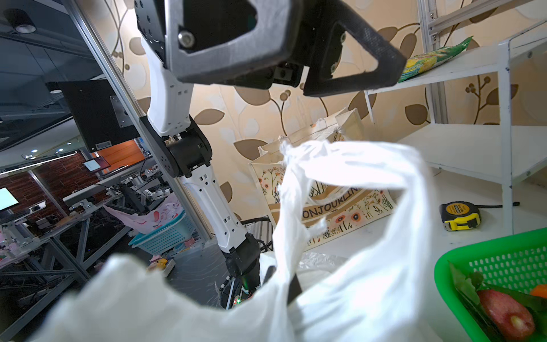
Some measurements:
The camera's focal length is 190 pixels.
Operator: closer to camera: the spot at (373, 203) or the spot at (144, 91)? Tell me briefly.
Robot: The closer one is the spot at (373, 203).
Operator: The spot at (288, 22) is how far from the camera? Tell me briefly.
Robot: The camera is 62 mm from the spot at (288, 22).
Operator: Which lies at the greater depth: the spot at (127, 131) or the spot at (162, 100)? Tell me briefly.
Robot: My answer is the spot at (127, 131).
